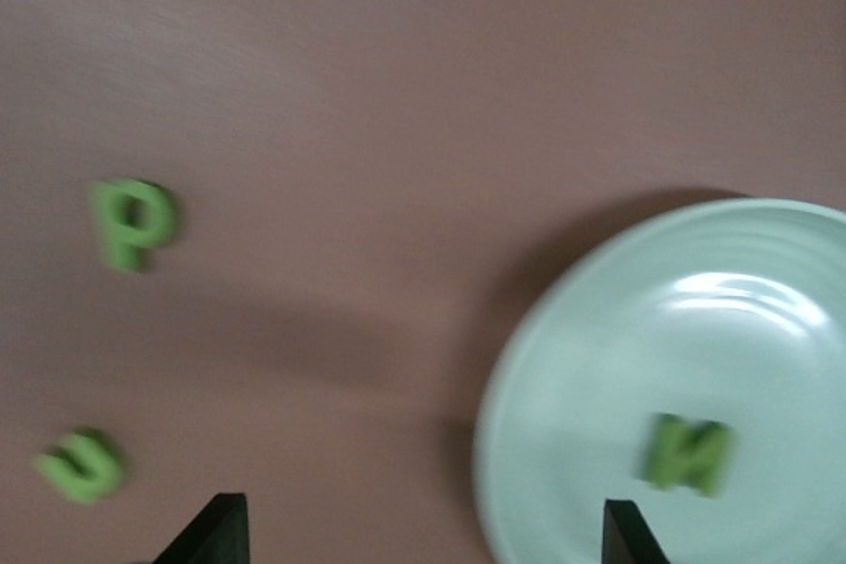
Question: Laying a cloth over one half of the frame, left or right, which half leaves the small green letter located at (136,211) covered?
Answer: left

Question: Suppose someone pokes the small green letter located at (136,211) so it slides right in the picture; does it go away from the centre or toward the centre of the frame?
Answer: toward the centre

